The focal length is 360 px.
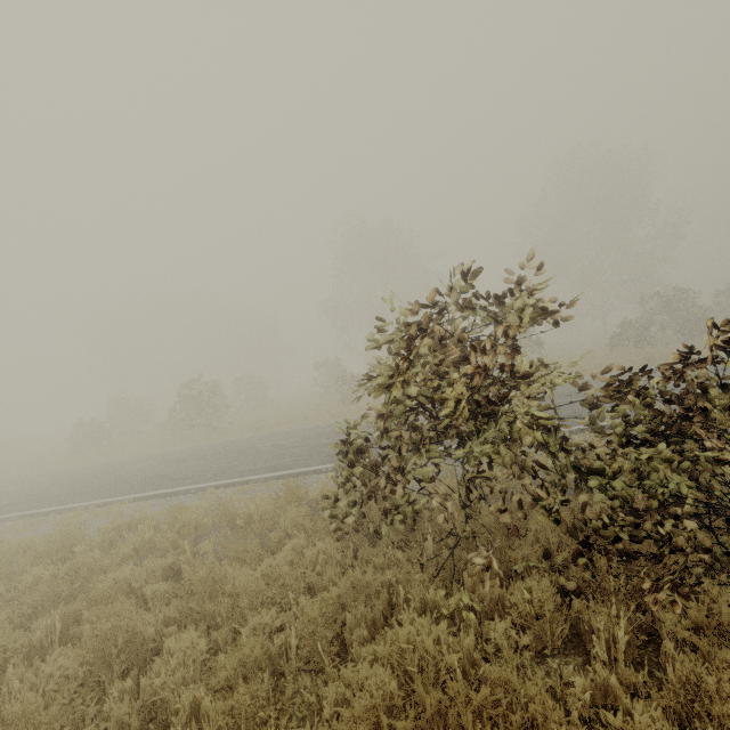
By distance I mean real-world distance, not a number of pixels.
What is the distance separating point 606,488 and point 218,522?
647 cm

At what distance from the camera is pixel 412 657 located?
3.03 m

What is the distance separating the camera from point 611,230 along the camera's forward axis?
3347 centimetres

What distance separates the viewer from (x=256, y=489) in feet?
30.2

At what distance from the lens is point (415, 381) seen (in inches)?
175

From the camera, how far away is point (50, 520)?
33.1ft

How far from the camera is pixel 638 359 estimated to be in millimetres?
18312

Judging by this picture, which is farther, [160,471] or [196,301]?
[196,301]

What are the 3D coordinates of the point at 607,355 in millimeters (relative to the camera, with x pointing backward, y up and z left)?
(-20578, 547, -13665)

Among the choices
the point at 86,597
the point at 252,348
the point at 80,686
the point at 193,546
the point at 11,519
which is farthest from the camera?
the point at 252,348

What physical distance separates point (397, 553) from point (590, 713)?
8.01 feet

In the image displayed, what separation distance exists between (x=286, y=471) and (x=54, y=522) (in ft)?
20.7

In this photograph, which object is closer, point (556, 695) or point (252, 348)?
point (556, 695)

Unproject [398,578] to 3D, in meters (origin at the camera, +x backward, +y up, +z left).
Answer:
(-4.07, -2.38, -0.37)

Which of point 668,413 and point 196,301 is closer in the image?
point 668,413

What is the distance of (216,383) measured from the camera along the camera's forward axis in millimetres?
22828

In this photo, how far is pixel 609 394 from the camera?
12.5ft

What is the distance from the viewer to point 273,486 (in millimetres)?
9195

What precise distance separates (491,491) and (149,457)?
16404 millimetres

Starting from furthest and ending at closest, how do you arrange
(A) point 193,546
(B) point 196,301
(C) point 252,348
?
(B) point 196,301
(C) point 252,348
(A) point 193,546
